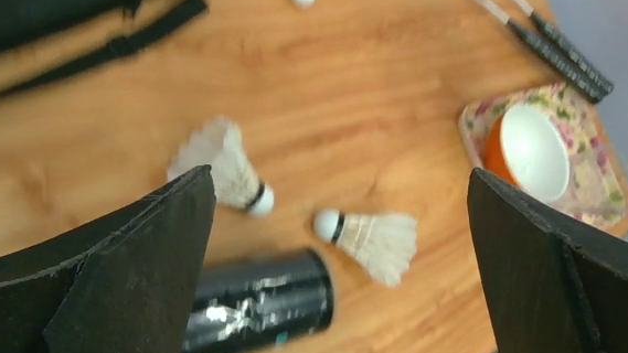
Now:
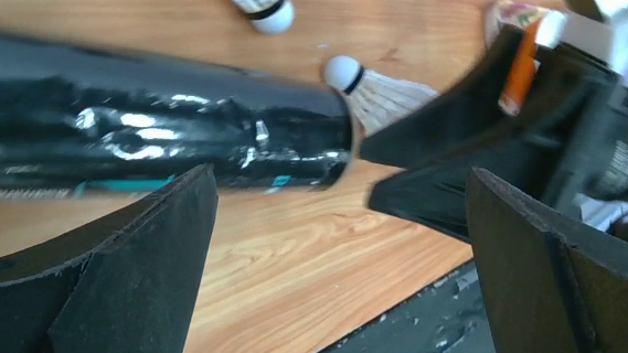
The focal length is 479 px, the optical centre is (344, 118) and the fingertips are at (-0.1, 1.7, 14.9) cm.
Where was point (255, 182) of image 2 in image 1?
[259, 344]
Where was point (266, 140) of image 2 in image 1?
[257, 311]
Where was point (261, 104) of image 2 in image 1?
[249, 286]
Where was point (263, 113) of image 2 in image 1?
[252, 291]
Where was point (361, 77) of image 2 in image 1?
[342, 225]
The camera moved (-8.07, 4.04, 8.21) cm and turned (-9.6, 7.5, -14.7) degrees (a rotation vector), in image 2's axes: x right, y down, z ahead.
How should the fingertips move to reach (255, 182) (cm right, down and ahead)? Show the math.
Same point in image 1: (259, 344)
Lens distortion: small
Corrected for the turn = (259, 344) rotated by (9.6, -7.5, 14.7) degrees = (156, 224)
Disparity in x = 156 - 255 = -99 px
Pixels from centre = 156 - 344 = -188 px
Depth = (focal length · move right - pixels from centre · move ahead) / disparity = (479 · (-8.07) - (-188) · 8.21) / (-99) = (-3865.53 - (-1543.48)) / (-99) = -2322.05 / (-99) = 23.5 cm
Right of the camera = (x - centre x) · depth / focal length = (255 - 344) · 23.5 / 479 = -4.4 cm
Down from the camera = (y - centre y) · depth / focal length = (182 - 118) · 23.5 / 479 = 3.1 cm
Offset = (right, down, depth) - fingertips = (-4.4, 3.1, 23.5) - (-0.1, 1.7, 14.9) = (-4.3, 1.4, 8.6) cm
Is that point where the fingertips would close? no
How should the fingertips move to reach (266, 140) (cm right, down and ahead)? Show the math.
Same point in image 1: (257, 311)
Lens distortion: small
Corrected for the turn = (257, 311) rotated by (9.6, -7.5, 14.7) degrees = (160, 194)
Disparity in x = 160 - 266 = -106 px
Pixels from centre = 160 - 344 = -184 px
Depth = (focal length · move right - pixels from centre · move ahead) / disparity = (479 · (-8.07) - (-184) · 8.21) / (-106) = (-3865.53 - (-1510.64)) / (-106) = -2354.89 / (-106) = 22.2 cm
Right of the camera = (x - centre x) · depth / focal length = (266 - 344) · 22.2 / 479 = -3.6 cm
Down from the camera = (y - centre y) · depth / focal length = (140 - 118) · 22.2 / 479 = 1.0 cm
Offset = (right, down, depth) - fingertips = (-3.6, 1.0, 22.2) - (-0.1, 1.7, 14.9) = (-3.5, -0.7, 7.3) cm
Is that point where the fingertips would close? no
